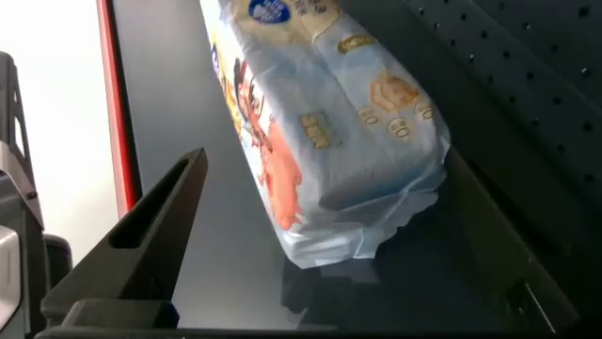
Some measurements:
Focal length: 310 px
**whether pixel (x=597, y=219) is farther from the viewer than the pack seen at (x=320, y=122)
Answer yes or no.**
yes

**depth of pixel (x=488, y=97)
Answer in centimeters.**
24

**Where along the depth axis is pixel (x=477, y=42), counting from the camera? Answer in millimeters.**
250

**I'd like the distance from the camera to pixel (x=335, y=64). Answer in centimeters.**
13

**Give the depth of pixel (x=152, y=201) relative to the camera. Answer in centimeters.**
10

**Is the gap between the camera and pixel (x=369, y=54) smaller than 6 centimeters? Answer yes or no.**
no

